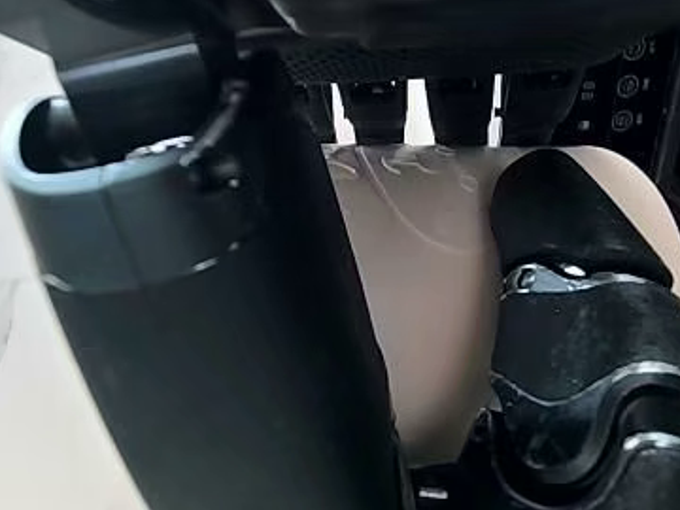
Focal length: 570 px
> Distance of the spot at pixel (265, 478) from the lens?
6.5 cm
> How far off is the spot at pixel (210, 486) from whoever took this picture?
6.6 cm
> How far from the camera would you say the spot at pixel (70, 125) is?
5.8 cm
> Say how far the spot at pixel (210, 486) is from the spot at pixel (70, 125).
4.1 cm
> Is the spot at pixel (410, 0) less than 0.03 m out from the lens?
No
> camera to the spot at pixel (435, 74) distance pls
8.4 cm
